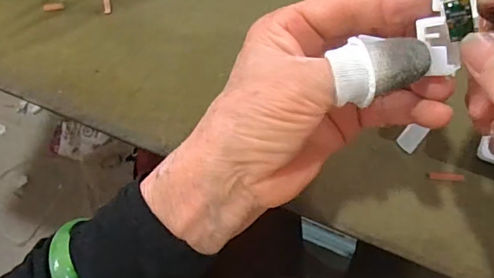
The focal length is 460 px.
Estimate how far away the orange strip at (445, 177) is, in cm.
28.0
